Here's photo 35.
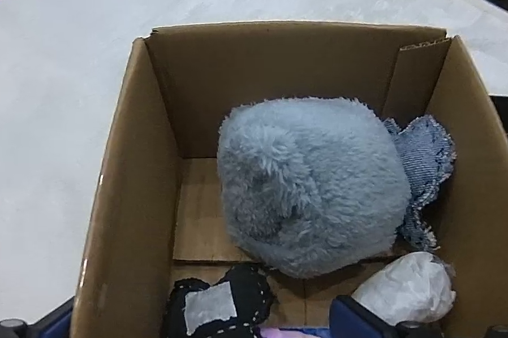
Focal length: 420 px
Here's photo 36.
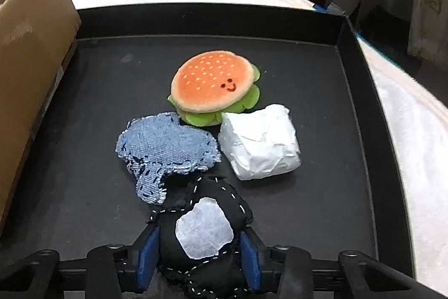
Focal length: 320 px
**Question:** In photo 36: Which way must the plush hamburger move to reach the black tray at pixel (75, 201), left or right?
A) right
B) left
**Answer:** B

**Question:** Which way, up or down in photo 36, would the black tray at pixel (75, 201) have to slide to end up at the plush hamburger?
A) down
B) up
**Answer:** B

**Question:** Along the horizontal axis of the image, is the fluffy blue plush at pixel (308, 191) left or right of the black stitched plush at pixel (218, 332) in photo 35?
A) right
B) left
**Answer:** A

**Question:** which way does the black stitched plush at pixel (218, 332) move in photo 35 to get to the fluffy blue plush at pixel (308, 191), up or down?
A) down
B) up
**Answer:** B

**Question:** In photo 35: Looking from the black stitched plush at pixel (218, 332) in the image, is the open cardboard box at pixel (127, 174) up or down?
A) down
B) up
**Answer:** B

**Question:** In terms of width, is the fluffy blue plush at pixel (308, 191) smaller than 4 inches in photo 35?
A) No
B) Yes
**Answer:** B

